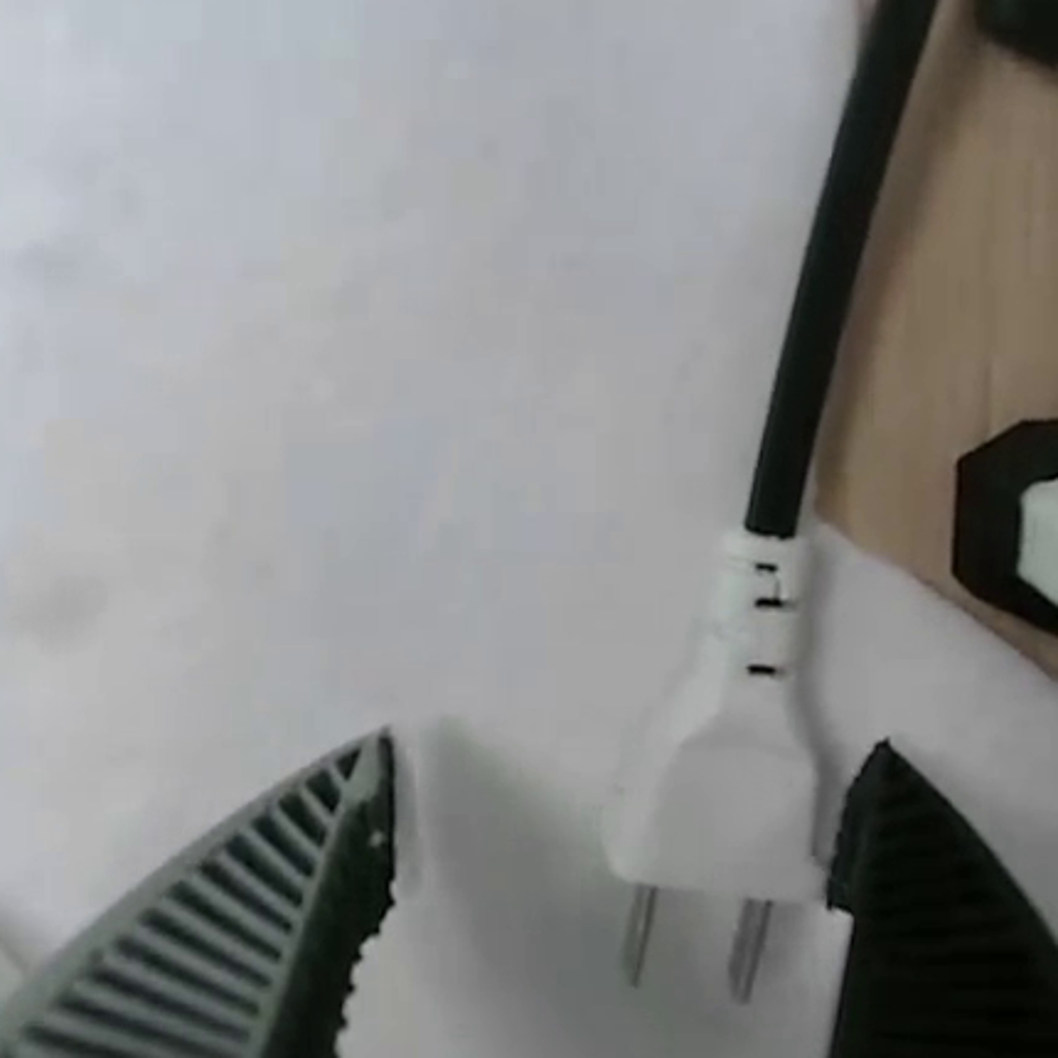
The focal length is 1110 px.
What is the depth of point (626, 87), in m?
0.104
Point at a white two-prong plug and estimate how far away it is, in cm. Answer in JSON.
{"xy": [714, 795], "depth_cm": 12.7}
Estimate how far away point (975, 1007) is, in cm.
8.8
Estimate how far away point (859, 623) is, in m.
0.123
